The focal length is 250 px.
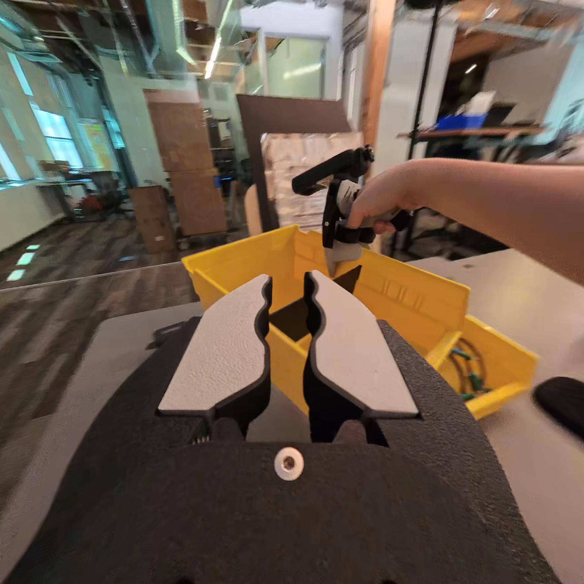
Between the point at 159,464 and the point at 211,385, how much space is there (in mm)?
22

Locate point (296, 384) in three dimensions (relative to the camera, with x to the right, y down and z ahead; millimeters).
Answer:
(4, 87, 229)

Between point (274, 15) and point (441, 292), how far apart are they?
4401mm

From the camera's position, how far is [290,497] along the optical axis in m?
0.045

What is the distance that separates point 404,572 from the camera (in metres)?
0.037

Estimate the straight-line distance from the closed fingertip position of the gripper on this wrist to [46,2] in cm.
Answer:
646.7

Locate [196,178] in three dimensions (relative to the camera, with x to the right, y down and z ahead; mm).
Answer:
(-1089, -1305, 2807)

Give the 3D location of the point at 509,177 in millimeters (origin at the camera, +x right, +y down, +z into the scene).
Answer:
(201, -106, 227)

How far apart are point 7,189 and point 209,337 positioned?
562.9 centimetres

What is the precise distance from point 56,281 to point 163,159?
168.5 centimetres

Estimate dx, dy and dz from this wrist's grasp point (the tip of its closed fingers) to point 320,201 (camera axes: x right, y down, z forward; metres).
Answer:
(0.070, -0.210, 0.445)

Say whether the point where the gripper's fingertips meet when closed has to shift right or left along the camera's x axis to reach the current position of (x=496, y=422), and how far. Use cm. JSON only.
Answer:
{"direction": "right", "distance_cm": 34.9}

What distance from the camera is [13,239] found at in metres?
3.472

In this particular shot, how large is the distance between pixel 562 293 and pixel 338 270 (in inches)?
36.53

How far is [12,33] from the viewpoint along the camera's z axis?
423.4 cm

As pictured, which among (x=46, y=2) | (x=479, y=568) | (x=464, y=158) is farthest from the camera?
(x=46, y=2)

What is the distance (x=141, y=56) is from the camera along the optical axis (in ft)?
15.909

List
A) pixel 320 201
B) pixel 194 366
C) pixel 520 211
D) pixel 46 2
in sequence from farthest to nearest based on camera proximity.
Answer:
pixel 46 2 → pixel 320 201 → pixel 520 211 → pixel 194 366

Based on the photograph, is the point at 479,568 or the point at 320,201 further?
the point at 320,201

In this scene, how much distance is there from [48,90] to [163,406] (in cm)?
810.3

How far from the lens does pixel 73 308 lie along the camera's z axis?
2.079 meters

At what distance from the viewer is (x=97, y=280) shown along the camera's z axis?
251.4cm

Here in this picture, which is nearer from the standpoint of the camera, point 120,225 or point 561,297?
point 561,297

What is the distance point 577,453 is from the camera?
372mm

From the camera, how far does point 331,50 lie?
3427mm

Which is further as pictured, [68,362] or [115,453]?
[68,362]

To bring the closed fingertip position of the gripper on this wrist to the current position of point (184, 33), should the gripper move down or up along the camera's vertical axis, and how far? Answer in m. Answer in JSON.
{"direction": "up", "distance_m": 4.591}
